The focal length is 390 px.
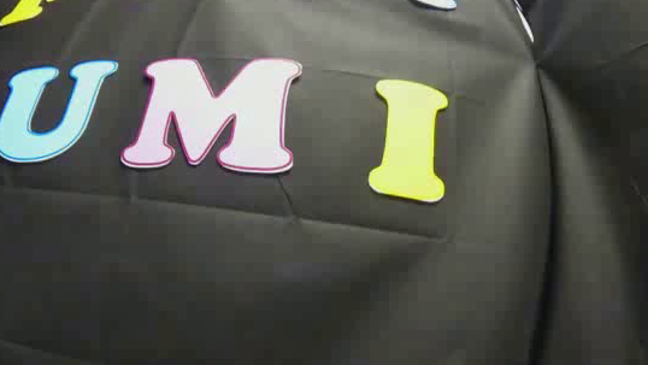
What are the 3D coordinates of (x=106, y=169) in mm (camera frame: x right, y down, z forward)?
(-459, -55, 759)

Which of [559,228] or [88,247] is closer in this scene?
[88,247]

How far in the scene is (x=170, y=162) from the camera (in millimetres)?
777

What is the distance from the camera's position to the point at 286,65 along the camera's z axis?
89.7 centimetres

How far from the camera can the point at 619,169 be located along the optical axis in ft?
2.355

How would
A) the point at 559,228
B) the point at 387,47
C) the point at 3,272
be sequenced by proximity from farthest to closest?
the point at 387,47, the point at 559,228, the point at 3,272

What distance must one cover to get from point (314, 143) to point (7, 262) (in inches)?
29.54

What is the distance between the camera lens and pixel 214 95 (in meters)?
0.847

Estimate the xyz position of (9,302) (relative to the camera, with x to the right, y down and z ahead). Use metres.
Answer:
(-0.696, 0.256, 0.627)

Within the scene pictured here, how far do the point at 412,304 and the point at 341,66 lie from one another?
0.634 metres

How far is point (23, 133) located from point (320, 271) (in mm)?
828

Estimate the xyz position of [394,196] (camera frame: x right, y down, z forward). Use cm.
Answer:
(14.4, 3.0, 80.1)

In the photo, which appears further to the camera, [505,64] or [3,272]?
[505,64]

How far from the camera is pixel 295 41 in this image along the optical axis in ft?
3.070

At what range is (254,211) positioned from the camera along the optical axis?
0.754 metres

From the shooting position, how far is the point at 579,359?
2.029ft

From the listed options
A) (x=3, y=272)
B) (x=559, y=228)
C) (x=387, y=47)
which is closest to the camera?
(x=3, y=272)

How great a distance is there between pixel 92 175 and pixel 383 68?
28.43 inches

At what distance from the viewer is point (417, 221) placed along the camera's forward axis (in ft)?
2.580

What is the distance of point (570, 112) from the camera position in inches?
35.49

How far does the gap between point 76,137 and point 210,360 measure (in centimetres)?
64.1

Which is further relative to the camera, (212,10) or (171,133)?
(212,10)

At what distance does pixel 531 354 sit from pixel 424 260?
0.371 meters
